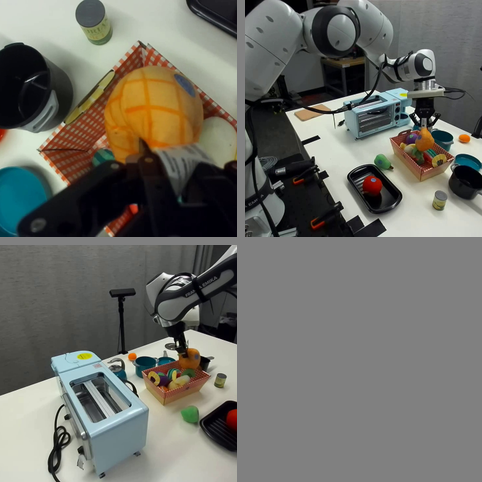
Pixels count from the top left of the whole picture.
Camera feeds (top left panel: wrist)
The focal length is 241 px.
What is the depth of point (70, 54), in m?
0.40
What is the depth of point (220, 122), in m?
0.25
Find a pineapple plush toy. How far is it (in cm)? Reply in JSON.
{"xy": [158, 109], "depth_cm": 13.7}
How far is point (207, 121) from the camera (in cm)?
25.1
